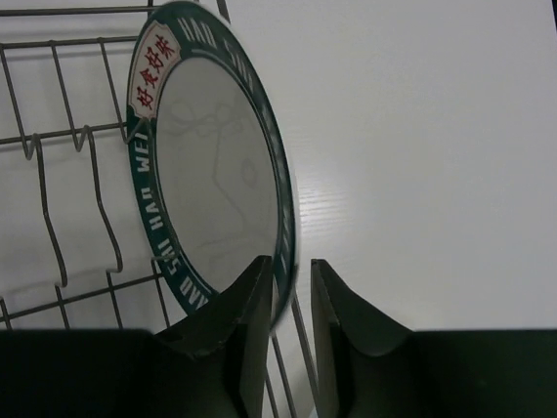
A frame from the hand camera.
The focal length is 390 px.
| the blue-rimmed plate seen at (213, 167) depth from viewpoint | 20cm |
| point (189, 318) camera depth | 9cm |
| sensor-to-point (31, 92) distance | 27cm |
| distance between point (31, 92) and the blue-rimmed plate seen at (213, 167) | 17cm |
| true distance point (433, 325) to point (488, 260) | 10cm |
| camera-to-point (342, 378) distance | 7cm |
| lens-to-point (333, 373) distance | 8cm |
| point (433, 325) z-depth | 36cm |
